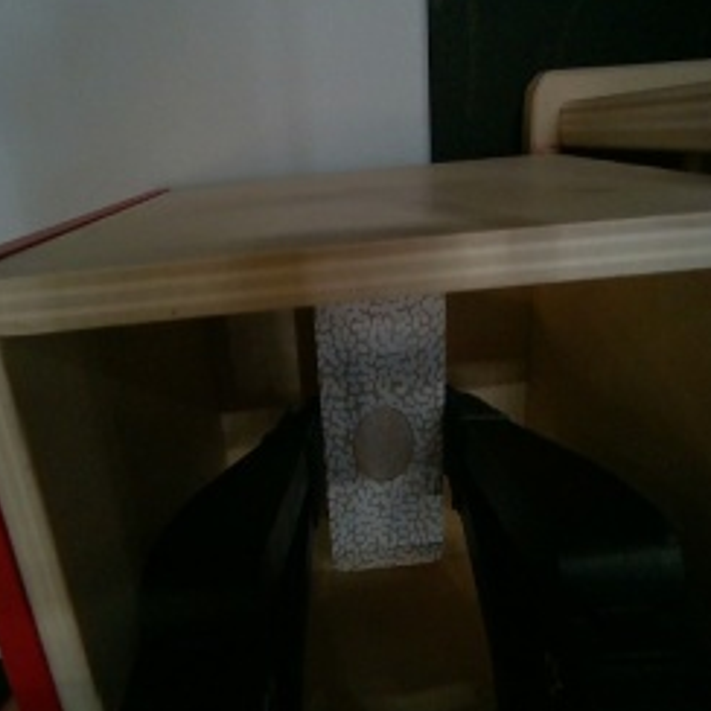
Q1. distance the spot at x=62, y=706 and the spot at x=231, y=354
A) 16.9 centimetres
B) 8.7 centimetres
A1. B

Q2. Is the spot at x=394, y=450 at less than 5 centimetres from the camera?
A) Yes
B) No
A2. B

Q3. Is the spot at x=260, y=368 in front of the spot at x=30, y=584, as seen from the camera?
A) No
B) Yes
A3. A

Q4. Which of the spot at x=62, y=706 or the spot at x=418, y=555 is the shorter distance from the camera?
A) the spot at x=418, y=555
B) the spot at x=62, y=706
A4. B

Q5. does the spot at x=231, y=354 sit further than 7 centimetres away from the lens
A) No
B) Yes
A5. B

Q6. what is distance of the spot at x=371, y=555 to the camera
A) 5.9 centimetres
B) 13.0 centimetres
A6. B

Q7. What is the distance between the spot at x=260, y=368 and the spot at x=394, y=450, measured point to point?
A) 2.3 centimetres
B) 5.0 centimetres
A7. B

